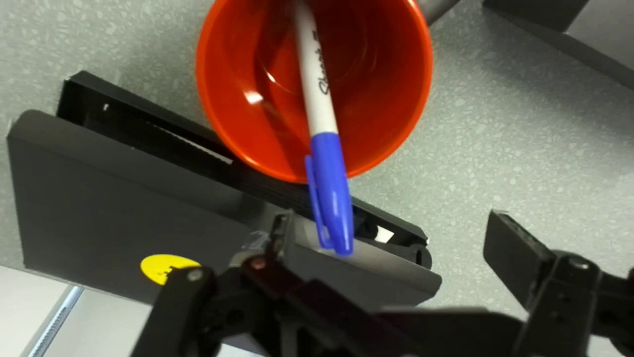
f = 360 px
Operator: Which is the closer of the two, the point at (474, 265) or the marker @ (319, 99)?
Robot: the marker @ (319, 99)
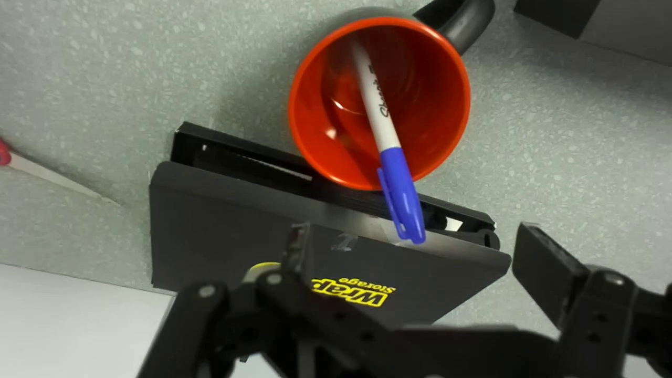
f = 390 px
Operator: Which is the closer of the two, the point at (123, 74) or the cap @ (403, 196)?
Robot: the cap @ (403, 196)
